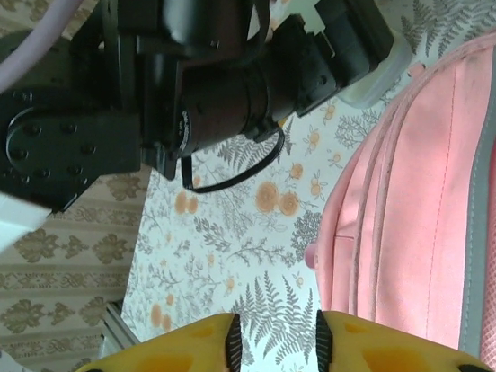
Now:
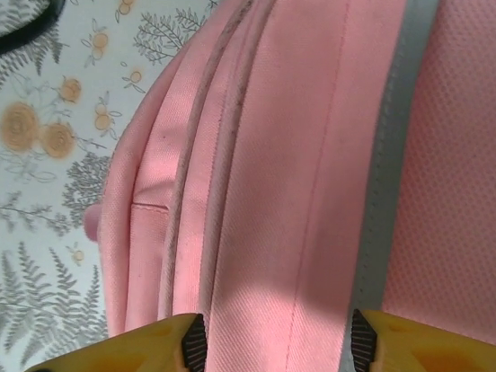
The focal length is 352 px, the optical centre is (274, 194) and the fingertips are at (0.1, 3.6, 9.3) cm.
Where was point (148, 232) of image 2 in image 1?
[343, 252]
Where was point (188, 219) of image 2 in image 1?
[364, 242]
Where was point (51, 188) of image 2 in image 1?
[284, 235]
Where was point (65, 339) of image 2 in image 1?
[290, 340]
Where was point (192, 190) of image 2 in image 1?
[366, 224]
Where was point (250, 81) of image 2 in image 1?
[394, 158]
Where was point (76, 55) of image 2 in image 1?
[300, 148]
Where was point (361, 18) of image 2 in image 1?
[461, 113]
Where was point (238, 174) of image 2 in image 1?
[390, 213]
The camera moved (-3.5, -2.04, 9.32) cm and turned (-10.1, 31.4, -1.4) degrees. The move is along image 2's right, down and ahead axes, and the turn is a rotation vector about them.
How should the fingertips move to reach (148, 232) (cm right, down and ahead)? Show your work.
Same point in image 1: (343, 252)
Lens distortion: small
Without the rotation = (343, 252) rotated by (10.1, -31.4, 1.4) degrees = (143, 188)
Parallax in y = 188 − 232 = -44 px
Pixels from centre = 188 − 194 = -6 px
Depth = (focal length × move down − pixels from centre × move ahead) ÷ parallax = (352 × (-2.04) − (-6) × 9.32) ÷ (-44) = (-718.08 − (-55.92)) ÷ (-44) = -662.16 ÷ (-44) = 15.0 cm
Right of the camera = (x − centre x) × depth ÷ focal length = (148 − 274) × 15.0 ÷ 352 = -5.4 cm
Down from the camera = (y − centre y) × depth ÷ focal length = (232 − 194) × 15.0 ÷ 352 = 1.6 cm
Offset = (right, down, depth) − fingertips = (-5.4, 1.6, 15.0) − (0.1, 3.6, 9.3) = (-5.5, -2.0, 5.7) cm
Between the fingers? no
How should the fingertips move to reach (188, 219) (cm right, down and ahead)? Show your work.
Same point in image 1: (364, 242)
Lens distortion: small
Without the rotation = (364, 242) rotated by (10.1, -31.4, 1.4) degrees = (165, 178)
Parallax in y = 178 − 219 = -41 px
Pixels from centre = 178 − 194 = -16 px
Depth = (focal length × move down − pixels from centre × move ahead) ÷ parallax = (352 × (-2.04) − (-16) × 9.32) ÷ (-41) = (-718.08 − (-149.12)) ÷ (-41) = -568.96 ÷ (-41) = 13.9 cm
Right of the camera = (x − centre x) × depth ÷ focal length = (188 − 274) × 13.9 ÷ 352 = -3.4 cm
Down from the camera = (y − centre y) × depth ÷ focal length = (219 − 194) × 13.9 ÷ 352 = 1.0 cm
Offset = (right, down, depth) − fingertips = (-3.4, 1.0, 13.9) − (0.1, 3.6, 9.3) = (-3.5, -2.6, 4.6) cm
Between the fingers? no
